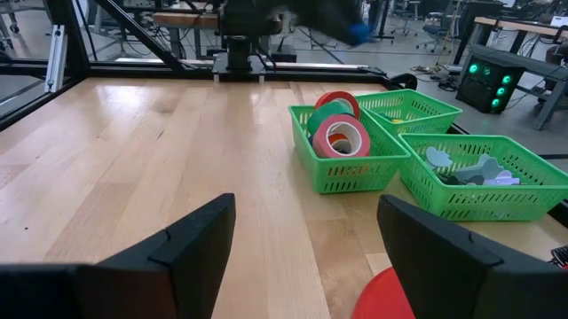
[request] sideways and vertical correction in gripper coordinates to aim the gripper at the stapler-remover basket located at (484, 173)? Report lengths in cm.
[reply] 22.9 cm to the right, 7.9 cm down.
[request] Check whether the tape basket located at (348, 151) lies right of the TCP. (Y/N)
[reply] Y
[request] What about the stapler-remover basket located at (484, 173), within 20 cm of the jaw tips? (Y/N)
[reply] N
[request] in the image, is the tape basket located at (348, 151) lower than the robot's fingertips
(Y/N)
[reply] N.
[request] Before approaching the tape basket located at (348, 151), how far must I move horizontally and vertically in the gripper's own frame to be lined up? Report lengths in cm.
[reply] 6.7 cm to the right, 5.6 cm down.
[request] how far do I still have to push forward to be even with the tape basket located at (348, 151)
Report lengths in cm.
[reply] About 23.3 cm.
